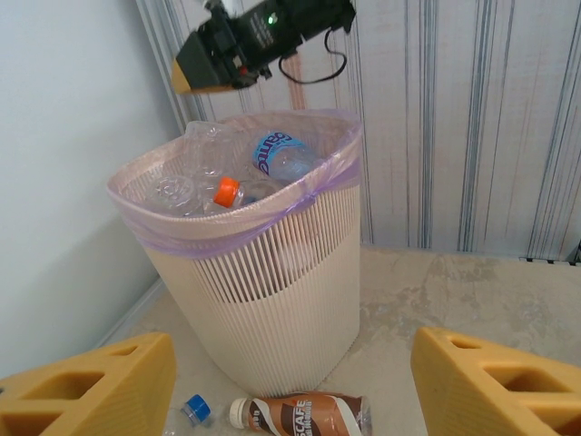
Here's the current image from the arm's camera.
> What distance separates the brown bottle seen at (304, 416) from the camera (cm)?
approximately 38cm
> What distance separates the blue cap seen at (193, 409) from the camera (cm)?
approximately 43cm
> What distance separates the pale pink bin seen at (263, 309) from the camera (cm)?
approximately 35cm
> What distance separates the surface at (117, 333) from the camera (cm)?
approximately 62cm
